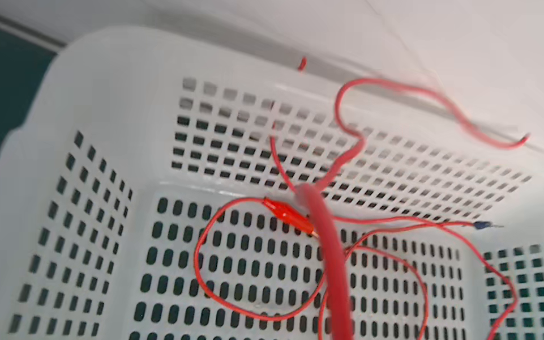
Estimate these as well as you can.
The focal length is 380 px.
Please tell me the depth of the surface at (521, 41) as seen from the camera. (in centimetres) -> 18.3 centimetres
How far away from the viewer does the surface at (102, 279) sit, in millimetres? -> 230 millimetres
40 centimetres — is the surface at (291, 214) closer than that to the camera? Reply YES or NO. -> YES
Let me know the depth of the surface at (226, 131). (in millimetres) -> 239 millimetres
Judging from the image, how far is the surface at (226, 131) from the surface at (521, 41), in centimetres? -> 17.2 centimetres
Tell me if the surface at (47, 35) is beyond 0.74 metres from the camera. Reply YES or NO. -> NO
